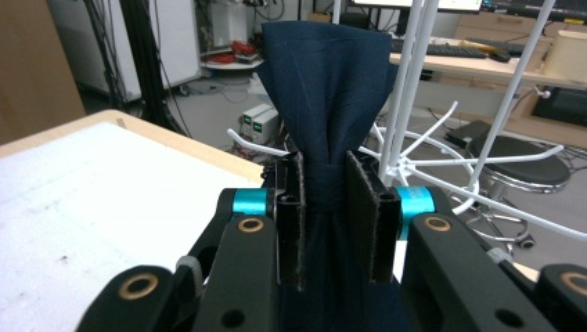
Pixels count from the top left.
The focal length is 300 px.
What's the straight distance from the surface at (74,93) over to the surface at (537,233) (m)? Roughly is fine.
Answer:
~2.5 m
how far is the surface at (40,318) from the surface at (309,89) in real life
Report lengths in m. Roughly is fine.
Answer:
~0.4 m
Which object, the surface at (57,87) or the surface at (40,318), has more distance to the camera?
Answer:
The surface at (57,87)
